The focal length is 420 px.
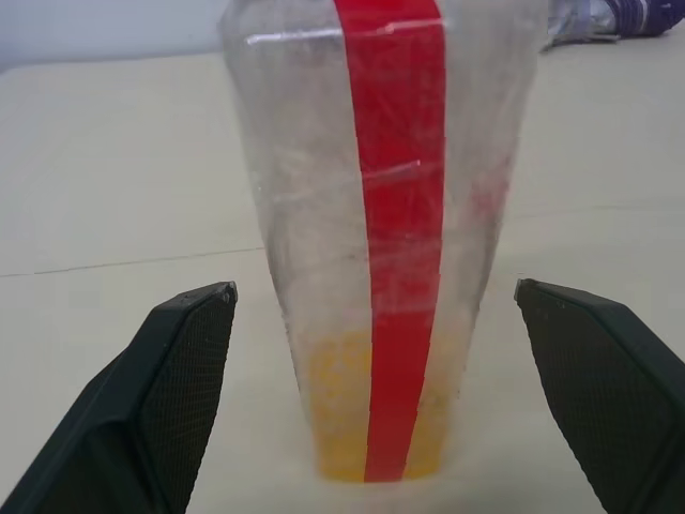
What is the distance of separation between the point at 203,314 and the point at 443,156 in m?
0.052

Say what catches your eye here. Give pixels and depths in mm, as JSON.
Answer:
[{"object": "little orange drink", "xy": [368, 429], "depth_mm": 106}]

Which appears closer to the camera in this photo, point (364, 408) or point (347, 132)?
point (347, 132)

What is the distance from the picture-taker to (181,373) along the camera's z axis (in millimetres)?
68

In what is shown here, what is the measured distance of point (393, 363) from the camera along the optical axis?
86 mm

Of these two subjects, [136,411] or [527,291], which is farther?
[527,291]

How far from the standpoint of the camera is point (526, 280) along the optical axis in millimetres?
100

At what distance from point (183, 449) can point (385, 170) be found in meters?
0.055

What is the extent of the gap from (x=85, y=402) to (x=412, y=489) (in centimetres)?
9.4

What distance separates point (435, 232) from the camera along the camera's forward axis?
0.080 meters

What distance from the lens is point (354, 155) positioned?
0.068 m

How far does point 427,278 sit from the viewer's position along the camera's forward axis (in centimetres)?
8.4

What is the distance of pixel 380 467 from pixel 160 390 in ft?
0.260

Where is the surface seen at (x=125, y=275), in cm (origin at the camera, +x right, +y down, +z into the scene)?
(-10.1, 0.7, 19.4)

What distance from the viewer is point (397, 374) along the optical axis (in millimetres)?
89

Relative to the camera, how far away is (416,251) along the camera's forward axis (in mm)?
82

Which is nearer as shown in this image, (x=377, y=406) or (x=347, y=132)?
(x=347, y=132)

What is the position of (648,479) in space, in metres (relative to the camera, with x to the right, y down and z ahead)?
(0.044, 0.032, 0.061)
